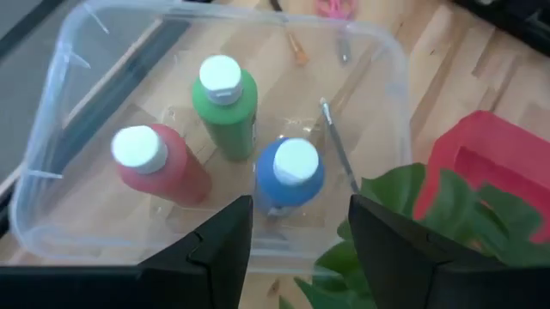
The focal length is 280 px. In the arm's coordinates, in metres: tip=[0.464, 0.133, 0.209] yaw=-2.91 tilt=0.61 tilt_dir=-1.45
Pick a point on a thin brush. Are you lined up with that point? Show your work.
Thin brush: pixel (339, 148)
Where the gripper would land if it went straight down: (272, 221)
Offset right in the picture ≈ 0.084 m
Offset up in the picture ≈ 0.090 m
Picture right, in the arm's axes = (cos(yaw), sin(yaw)) = (cos(-2.91), sin(-2.91)) = (-0.973, -0.230)
Picture up, in the arm's axes = (-sin(yaw), cos(yaw)) = (0.230, -0.973)
Move = offset right × picture right + offset up × picture up = 0.084 × (-0.973, -0.230) + 0.090 × (0.230, -0.973) = (-0.061, -0.107) m
Target = tip + move = (0.464, 0.133) + (-0.061, -0.107) = (0.403, 0.026) m
Distance to move = √((-0.061)² + (-0.107)²) = 0.123 m
Lined up (within 0.02 m)? 0.123 ≥ 0.02, so no
